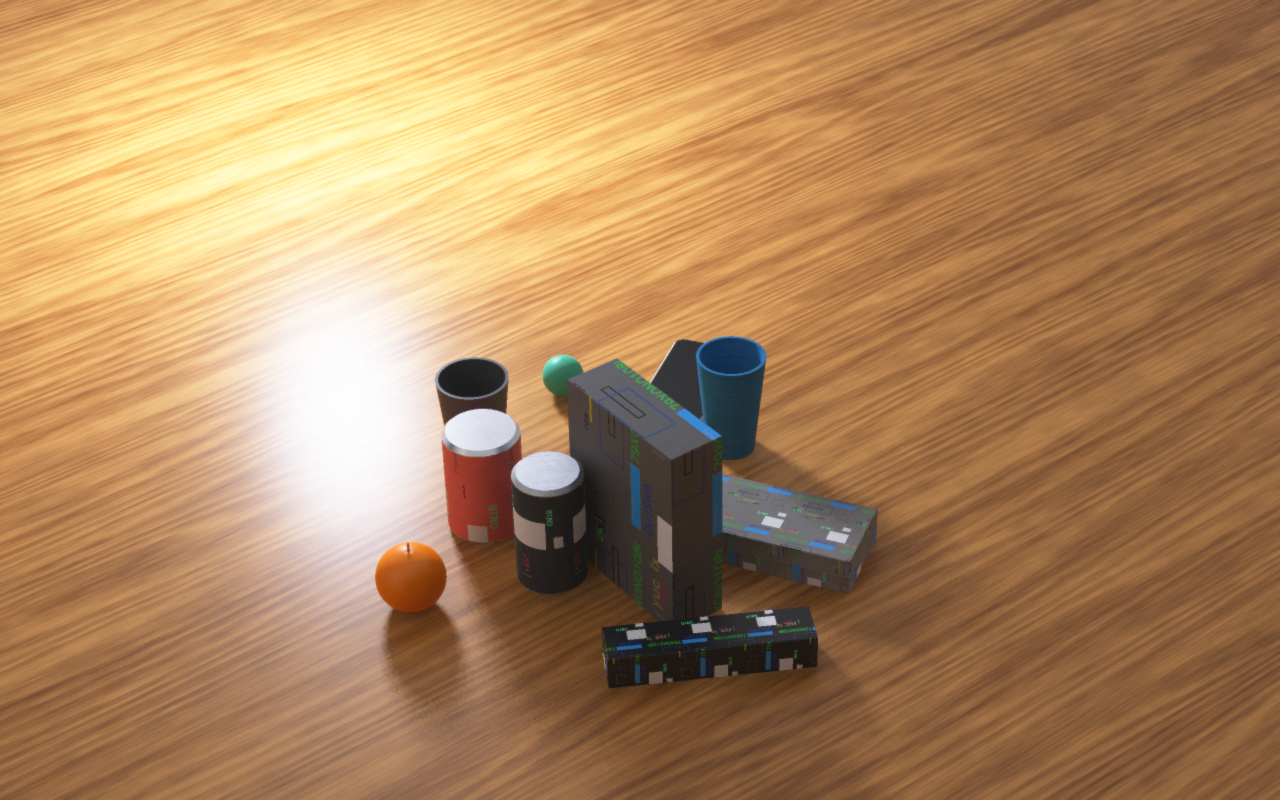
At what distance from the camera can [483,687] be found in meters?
2.071

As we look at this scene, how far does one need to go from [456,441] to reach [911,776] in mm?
529

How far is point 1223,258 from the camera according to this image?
8.615 feet

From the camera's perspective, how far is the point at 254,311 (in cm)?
257.1

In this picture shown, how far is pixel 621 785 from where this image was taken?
1969mm

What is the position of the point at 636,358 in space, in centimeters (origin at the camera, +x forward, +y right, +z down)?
(248.4, -0.4, -4.4)

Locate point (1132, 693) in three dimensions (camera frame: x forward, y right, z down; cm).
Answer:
(205.0, 42.9, 25.6)

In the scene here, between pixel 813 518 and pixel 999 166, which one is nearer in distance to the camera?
pixel 813 518

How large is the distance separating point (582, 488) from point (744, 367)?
0.282 metres

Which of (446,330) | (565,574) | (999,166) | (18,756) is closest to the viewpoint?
(18,756)

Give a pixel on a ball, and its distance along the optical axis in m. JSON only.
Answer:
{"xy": [560, 373], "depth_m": 2.402}

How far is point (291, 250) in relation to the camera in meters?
2.673

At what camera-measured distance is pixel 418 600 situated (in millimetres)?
2125

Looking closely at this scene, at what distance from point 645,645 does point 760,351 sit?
37.5cm

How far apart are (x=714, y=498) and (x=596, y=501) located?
13.3cm

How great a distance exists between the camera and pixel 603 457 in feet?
6.919

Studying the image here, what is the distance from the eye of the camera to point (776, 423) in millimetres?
2385

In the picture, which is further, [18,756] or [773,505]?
[773,505]
